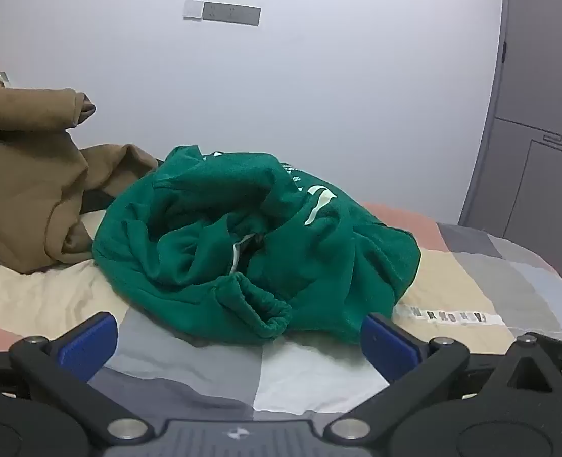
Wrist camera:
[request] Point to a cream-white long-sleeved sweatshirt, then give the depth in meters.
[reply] No cream-white long-sleeved sweatshirt in this image.
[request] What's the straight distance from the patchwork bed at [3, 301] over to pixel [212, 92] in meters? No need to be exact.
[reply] 1.43
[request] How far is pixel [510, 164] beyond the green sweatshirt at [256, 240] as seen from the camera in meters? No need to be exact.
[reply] 1.15
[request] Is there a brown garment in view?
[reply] Yes.
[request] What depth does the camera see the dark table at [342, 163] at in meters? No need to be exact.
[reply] Not in this picture.
